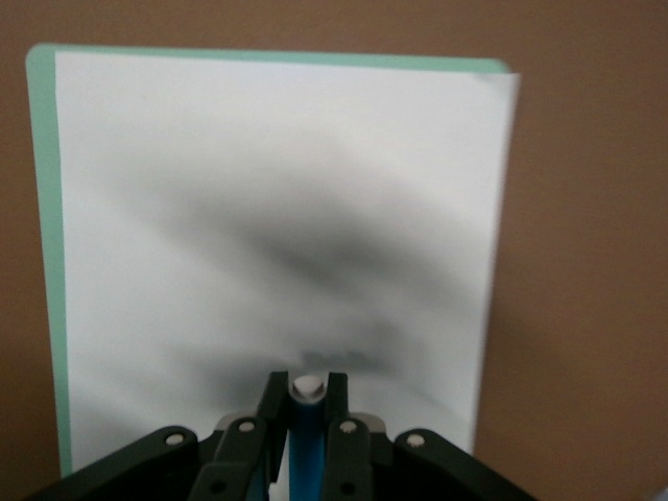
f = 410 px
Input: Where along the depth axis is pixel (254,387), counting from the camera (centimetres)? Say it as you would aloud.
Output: Twenty-one centimetres
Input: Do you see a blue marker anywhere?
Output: Yes
